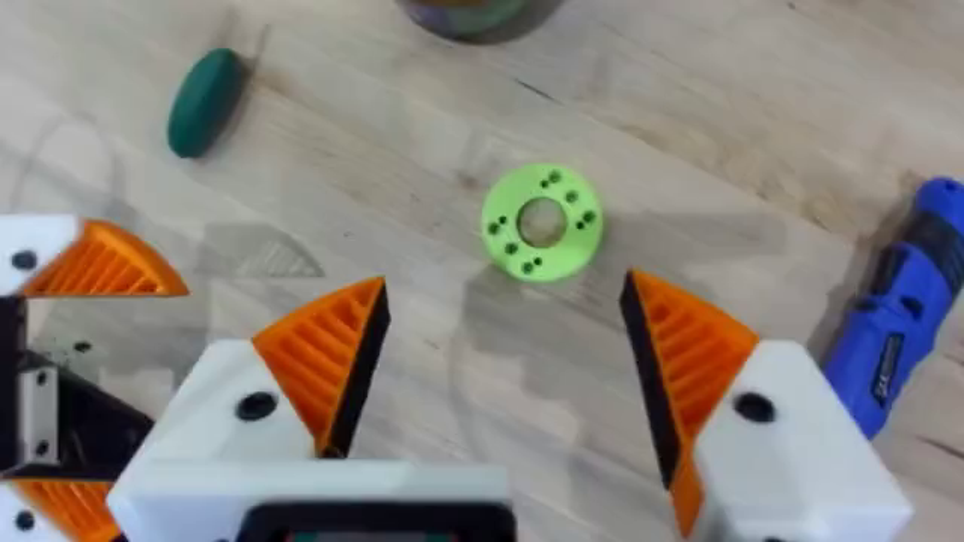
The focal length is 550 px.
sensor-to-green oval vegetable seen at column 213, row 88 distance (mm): 415
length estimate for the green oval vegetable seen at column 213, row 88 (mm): 91
